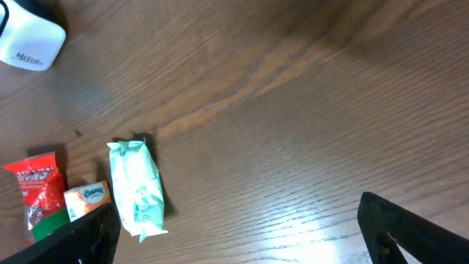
[request] In this picture, the red bag at (39,177) is left of the gripper or right?
[reply] left
[request] Along the approach vector, what's the offset from the TCP to the red bag at (39,177)? Give it in centimetres.
[reply] 22.6
[request] Tell me which way, left or right, the TCP should go for the pale green packet at (137,191).
[reply] left
[request] How far ahead along the tool axis is the pale green packet at (137,191) from the TCP? Give it in centimetres.
[reply] 16.6
